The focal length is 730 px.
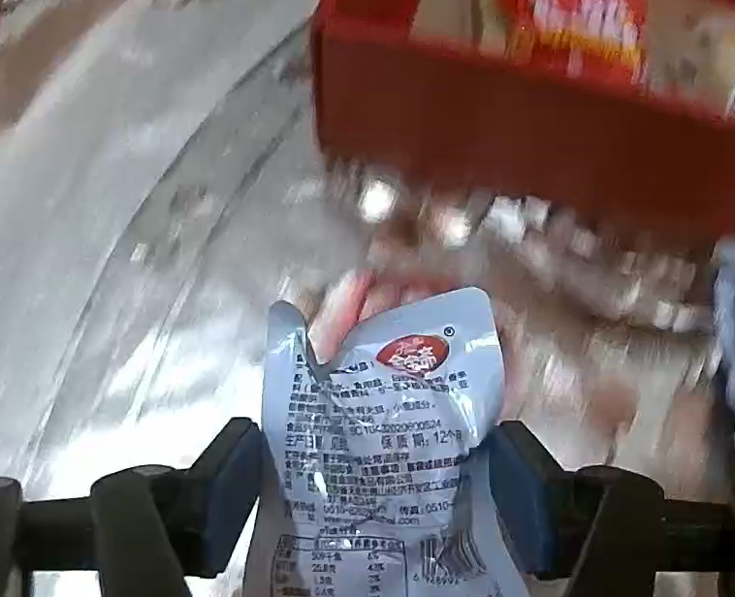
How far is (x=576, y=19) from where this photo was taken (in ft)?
0.893

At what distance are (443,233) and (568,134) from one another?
60mm

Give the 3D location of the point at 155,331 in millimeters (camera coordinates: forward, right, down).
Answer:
(244, -74, 12)

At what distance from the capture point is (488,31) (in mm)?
272

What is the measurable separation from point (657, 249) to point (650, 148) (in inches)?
1.97

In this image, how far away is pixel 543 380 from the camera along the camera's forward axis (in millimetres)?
239

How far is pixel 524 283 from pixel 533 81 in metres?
0.074

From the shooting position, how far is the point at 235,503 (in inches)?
4.65

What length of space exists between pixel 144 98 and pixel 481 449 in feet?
0.736

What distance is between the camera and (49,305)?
0.810ft

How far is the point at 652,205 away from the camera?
253mm

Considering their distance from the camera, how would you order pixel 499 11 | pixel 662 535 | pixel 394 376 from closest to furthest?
pixel 662 535 → pixel 394 376 → pixel 499 11

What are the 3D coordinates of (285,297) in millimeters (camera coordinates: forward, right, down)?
(252, -29, 0)

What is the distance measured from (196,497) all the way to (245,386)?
132 millimetres

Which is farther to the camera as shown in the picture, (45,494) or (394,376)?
(45,494)

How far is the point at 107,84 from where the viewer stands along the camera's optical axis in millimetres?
297

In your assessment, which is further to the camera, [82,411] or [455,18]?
[455,18]

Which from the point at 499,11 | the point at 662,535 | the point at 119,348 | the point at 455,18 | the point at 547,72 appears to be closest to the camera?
the point at 662,535

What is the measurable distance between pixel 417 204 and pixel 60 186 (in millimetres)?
143

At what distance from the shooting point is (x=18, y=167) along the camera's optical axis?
0.274m

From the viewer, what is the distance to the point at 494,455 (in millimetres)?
140

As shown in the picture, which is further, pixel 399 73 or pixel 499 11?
pixel 499 11

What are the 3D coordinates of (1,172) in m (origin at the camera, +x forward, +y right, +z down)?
(0.272, -0.153, -0.051)
